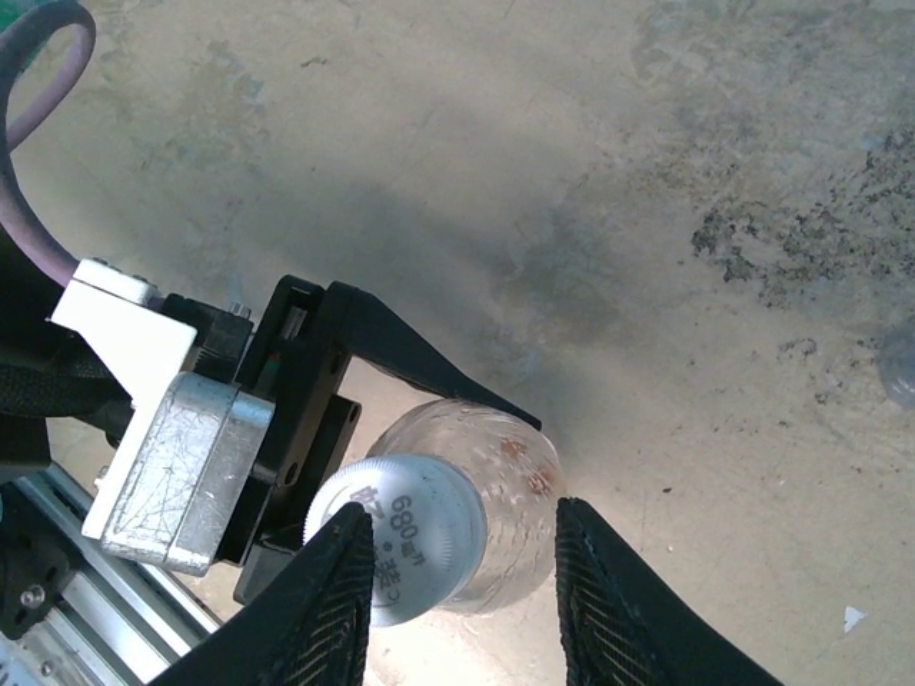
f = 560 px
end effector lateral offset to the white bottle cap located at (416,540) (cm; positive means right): -0.9
